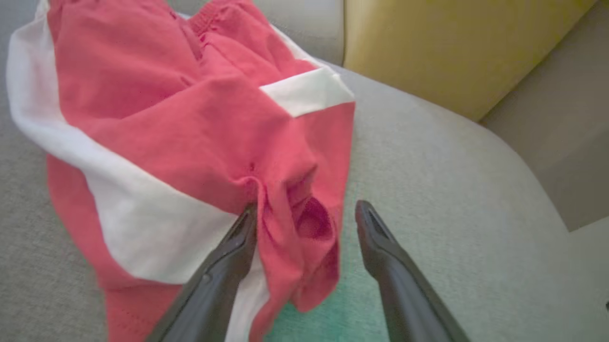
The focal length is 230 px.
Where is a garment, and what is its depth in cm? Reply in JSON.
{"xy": [184, 114], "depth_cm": 9.1}
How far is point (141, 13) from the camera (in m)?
0.133
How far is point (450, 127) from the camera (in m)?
0.323
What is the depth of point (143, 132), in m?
0.088
